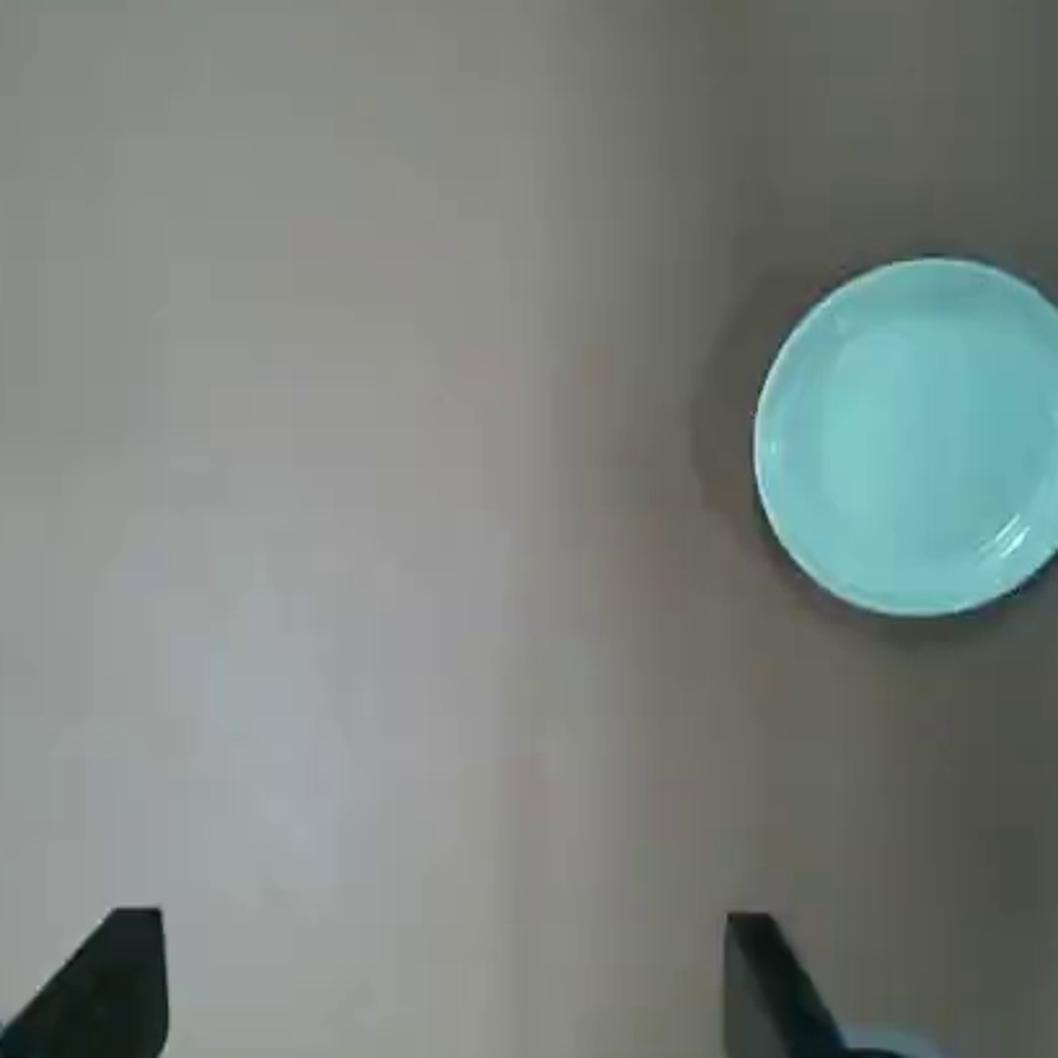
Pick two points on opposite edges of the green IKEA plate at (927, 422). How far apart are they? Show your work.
Actual size ≈ 20.0 cm
Opposite edges: (926, 259), (926, 614)
Size in the image = 614 - 259 = 355 px
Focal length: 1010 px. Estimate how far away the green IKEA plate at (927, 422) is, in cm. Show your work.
Distance from the camera = focal length · actual size / size in the image = 1010 · 20.0 / 355 = 56.9 cm
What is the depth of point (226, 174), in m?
0.56
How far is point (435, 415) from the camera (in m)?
0.58
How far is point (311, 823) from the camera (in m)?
0.61
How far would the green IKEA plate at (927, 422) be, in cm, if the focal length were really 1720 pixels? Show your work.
Distance from the camera = focal length · actual size / size in the image = 1720 · 20.0 / 355 = 96.9 cm
